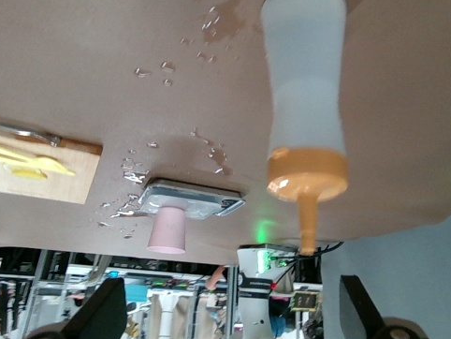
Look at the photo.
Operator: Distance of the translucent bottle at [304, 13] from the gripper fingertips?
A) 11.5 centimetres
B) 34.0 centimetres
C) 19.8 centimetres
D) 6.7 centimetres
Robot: C
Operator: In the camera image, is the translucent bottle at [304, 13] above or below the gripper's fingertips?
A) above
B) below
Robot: A
